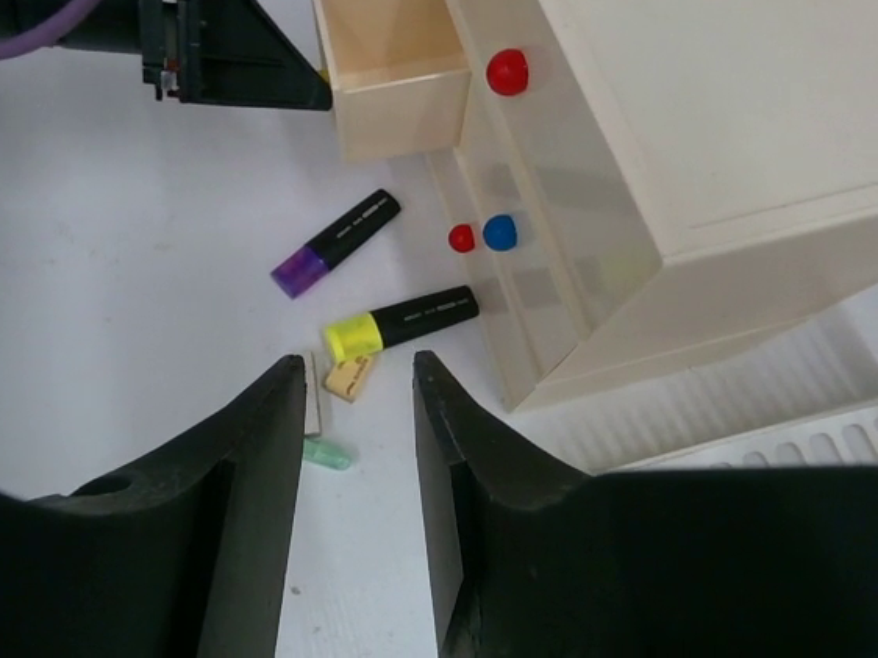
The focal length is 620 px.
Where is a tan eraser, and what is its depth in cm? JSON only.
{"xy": [349, 377], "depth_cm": 40.1}
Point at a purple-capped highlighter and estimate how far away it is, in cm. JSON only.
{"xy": [344, 236], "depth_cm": 43.6}
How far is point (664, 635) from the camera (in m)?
0.029
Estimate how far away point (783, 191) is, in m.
0.190
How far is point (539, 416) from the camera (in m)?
0.403
